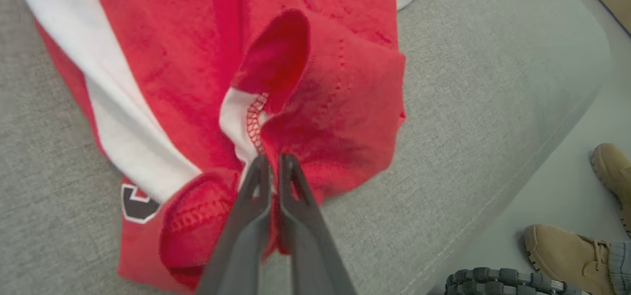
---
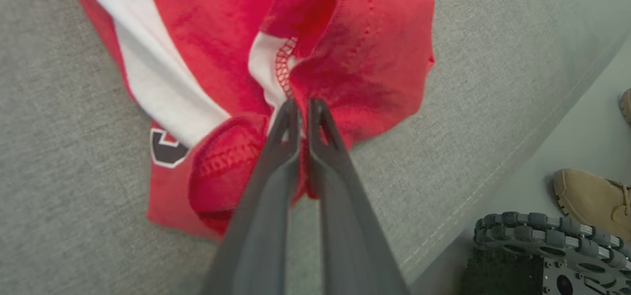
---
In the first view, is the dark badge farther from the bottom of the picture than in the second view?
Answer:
no
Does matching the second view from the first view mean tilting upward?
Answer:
no
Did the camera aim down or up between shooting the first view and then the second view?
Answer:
down
